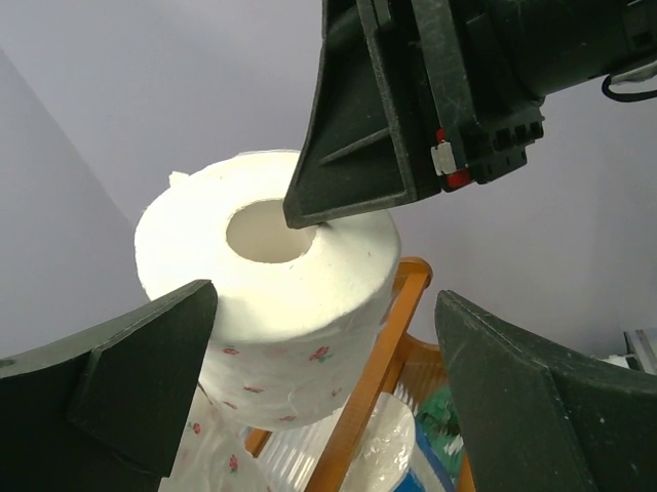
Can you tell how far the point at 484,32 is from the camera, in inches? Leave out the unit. 4.4
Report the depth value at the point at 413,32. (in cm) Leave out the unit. 12.3
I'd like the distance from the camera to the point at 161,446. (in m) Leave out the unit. 0.115
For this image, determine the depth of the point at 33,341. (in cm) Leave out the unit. 58.0
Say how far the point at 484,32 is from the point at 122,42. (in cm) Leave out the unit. 64.1
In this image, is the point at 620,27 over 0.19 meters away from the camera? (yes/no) no
